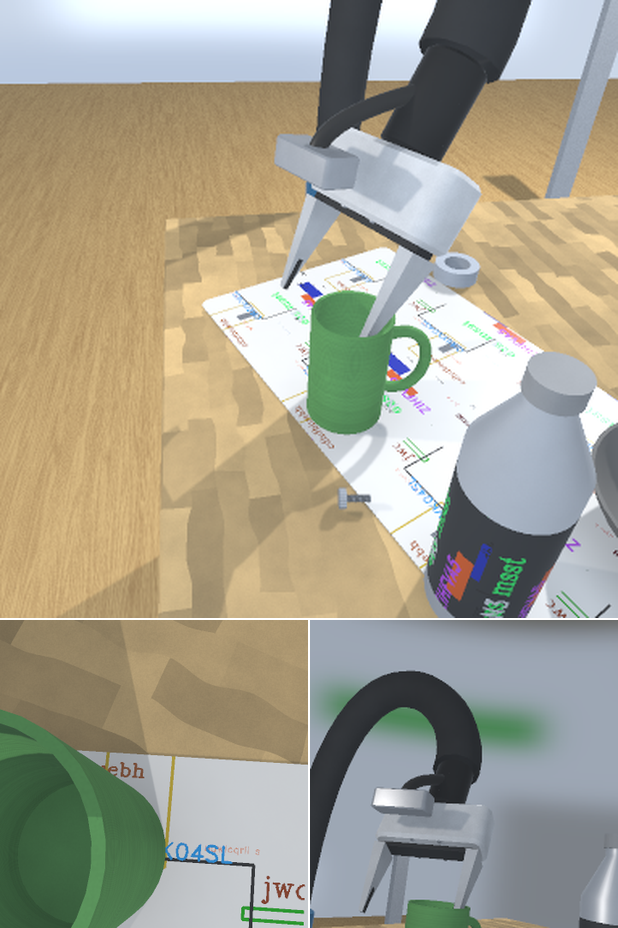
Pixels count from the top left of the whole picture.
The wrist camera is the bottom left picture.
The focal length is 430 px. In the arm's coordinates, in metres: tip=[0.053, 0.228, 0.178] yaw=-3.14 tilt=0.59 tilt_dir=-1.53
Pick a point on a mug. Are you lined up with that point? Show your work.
Mug: at (37, 830)
Where the gripper would land: (164, 831)
Gap right in the picture ≈ -0.056 m
Gap up in the picture ≈ 0.000 m
Picture right, in the arm's axes = (cos(yaw), sin(yaw)) = (cos(-3.14), sin(-3.14)) = (-1.000, -0.002)
Picture up, in the arm's axes = (-sin(yaw), cos(yaw)) = (0.002, -1.000)
Move = gap right × picture right + gap up × picture up = -0.056 × (-1.000, -0.002) + 0.000 × (0.002, -1.000) = (0.056, 0.000) m
New position = tip + move = (0.053, 0.228) + (0.056, 0.000) = (0.109, 0.228) m
Length of the move = √(0.056² + 0.000²) = 0.056 m
Lined up (within 0.02 m)? 0.056 ≥ 0.02, so no
